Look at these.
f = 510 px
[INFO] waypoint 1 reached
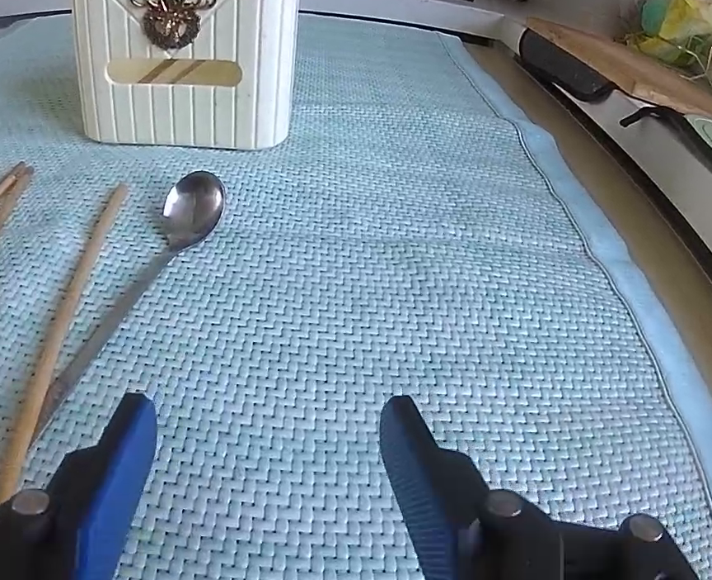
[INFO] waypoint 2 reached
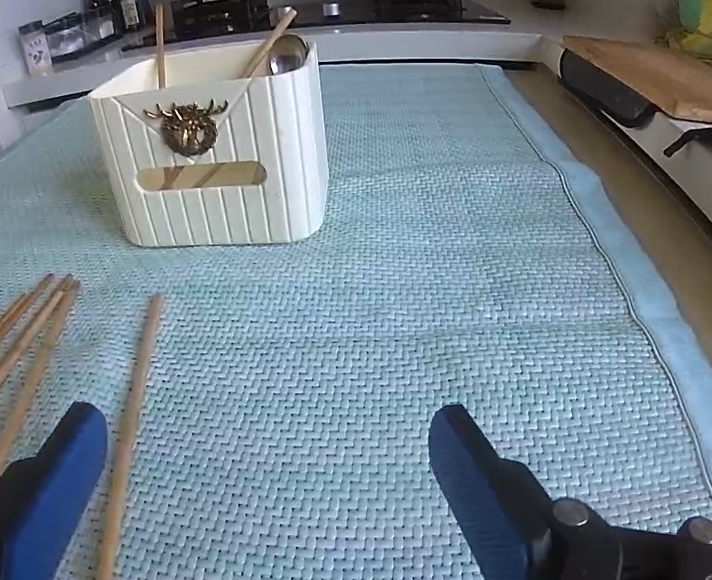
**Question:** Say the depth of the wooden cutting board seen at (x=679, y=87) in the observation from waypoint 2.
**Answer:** I'd estimate 16.7 in.

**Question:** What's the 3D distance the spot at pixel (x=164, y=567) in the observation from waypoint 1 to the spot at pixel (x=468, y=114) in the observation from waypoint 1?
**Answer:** It's about 17.0 in.

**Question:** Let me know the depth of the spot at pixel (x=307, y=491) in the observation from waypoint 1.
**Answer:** The camera is 6.5 in from the spot at pixel (x=307, y=491) in the observation from waypoint 1.

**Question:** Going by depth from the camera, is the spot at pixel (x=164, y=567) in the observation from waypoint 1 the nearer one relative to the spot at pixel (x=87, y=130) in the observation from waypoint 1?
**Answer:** yes

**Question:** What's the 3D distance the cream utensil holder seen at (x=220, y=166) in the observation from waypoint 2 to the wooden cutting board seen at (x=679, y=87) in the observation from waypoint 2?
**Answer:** Best guess: 18.5 in.

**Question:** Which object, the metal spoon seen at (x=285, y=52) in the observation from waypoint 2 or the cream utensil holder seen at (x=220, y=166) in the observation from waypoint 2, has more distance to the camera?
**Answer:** The metal spoon is further.

